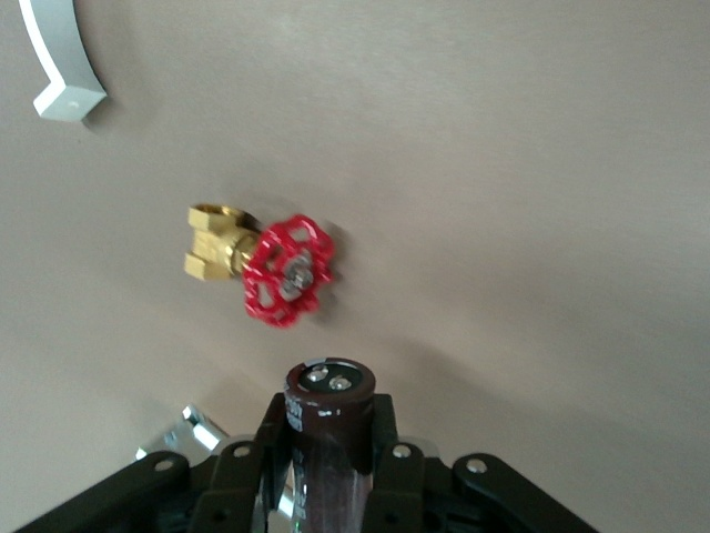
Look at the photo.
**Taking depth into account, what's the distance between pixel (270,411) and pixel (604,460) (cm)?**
15.8

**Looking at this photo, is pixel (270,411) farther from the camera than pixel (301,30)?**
no

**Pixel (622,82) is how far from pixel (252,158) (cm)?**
16.2

